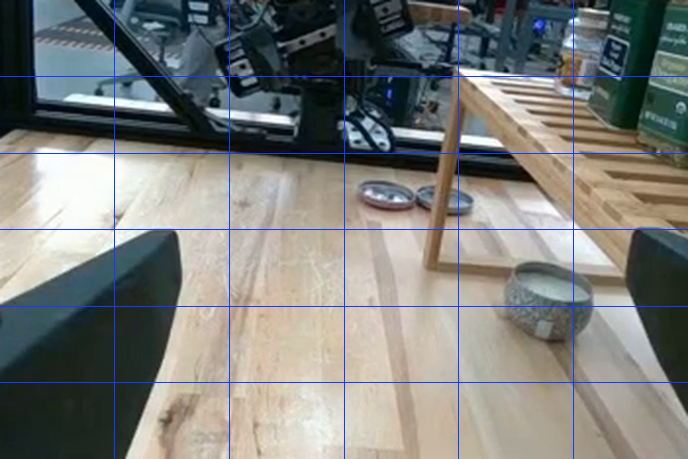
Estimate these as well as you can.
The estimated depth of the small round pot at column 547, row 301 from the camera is 18 inches.
